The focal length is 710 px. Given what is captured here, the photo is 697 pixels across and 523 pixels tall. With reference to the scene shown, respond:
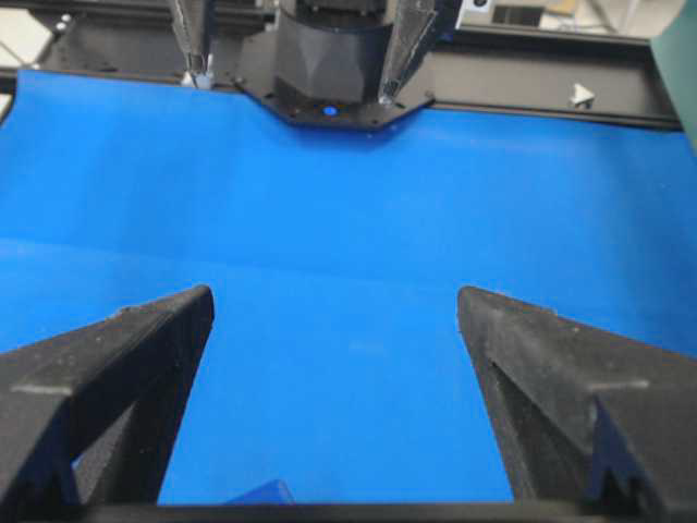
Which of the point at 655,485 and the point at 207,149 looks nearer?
the point at 655,485

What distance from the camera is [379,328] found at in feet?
1.72

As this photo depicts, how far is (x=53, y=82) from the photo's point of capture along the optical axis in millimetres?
692

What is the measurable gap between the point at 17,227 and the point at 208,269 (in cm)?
15.8

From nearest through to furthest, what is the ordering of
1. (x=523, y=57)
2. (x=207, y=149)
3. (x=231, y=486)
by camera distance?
(x=231, y=486)
(x=207, y=149)
(x=523, y=57)

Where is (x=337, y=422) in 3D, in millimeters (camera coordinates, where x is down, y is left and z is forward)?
(100, 5, 467)

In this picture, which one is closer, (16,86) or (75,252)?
(75,252)

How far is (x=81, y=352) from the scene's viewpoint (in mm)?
105

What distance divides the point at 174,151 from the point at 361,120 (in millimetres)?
175

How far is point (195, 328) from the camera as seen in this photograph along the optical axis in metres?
0.14

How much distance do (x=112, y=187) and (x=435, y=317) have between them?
0.961 ft

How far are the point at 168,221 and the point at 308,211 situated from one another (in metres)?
0.12

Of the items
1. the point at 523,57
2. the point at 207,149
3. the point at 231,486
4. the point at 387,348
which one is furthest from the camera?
the point at 523,57

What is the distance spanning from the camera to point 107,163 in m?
0.62

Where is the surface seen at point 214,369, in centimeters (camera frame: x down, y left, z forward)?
(6.8, 8.9, 48.7)

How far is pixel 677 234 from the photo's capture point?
61.7cm

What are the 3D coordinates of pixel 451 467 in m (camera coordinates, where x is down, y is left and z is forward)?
(0.126, -0.069, 0.452)

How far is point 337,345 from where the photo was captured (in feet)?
1.67

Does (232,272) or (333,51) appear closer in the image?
(232,272)

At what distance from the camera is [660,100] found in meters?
0.77

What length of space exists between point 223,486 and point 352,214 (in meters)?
0.26

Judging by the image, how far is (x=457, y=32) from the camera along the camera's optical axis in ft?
2.67

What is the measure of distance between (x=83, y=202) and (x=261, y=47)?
0.27 m
